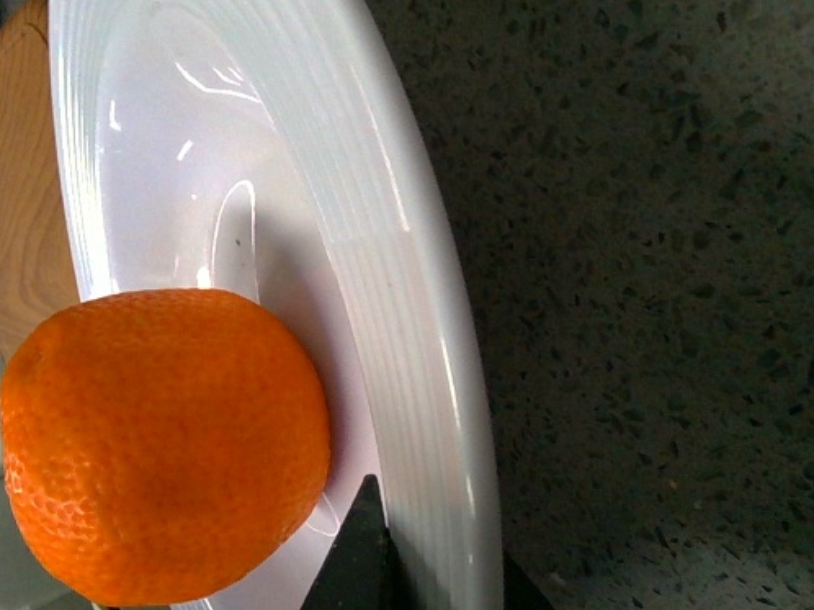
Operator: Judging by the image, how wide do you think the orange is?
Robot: 68 millimetres.
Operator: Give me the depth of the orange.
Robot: 122 millimetres.
